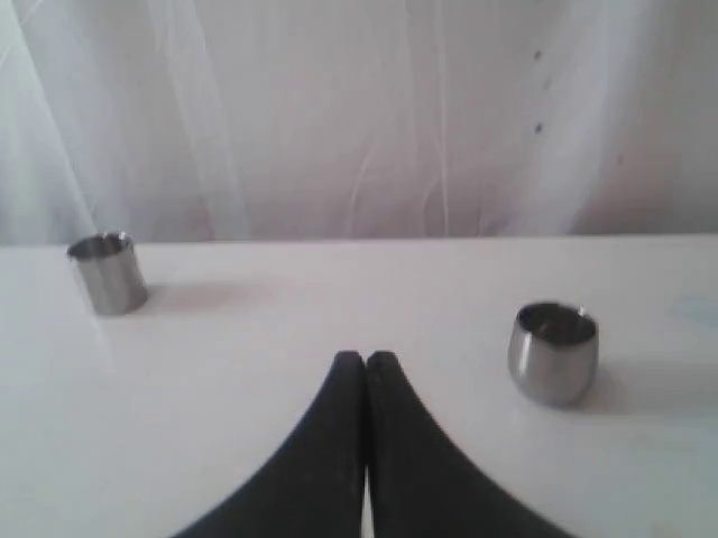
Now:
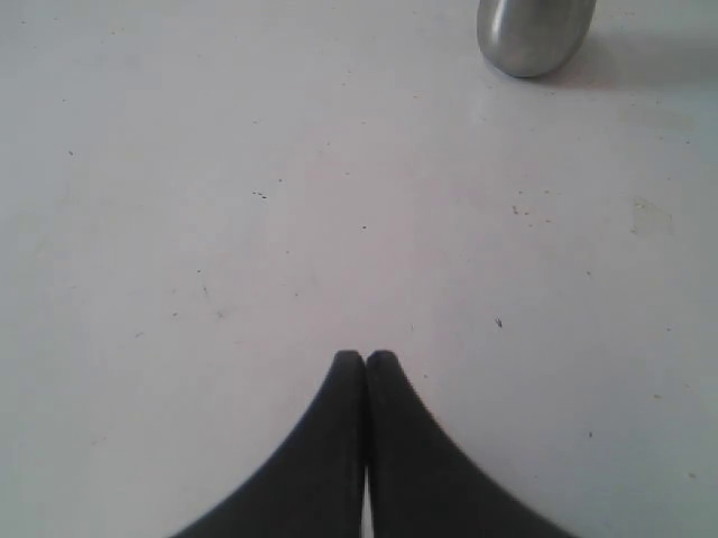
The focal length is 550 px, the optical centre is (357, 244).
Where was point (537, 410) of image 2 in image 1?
out of view
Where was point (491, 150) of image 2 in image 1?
[528, 476]
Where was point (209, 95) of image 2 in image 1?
hidden
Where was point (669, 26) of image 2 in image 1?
[669, 352]
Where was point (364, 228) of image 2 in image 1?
out of view
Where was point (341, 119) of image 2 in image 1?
hidden
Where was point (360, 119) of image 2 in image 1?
hidden
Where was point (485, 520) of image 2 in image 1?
on the gripper
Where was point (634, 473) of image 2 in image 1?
out of view
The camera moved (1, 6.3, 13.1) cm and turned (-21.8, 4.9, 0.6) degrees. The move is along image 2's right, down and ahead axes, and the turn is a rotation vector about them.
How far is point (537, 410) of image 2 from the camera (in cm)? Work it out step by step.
In image 1: out of view, so can't triangulate
Depth by eye ≈ 24.1 cm
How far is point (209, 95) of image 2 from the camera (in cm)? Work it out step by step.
In image 1: hidden, so can't triangulate
Depth by eye ≈ 38.5 cm
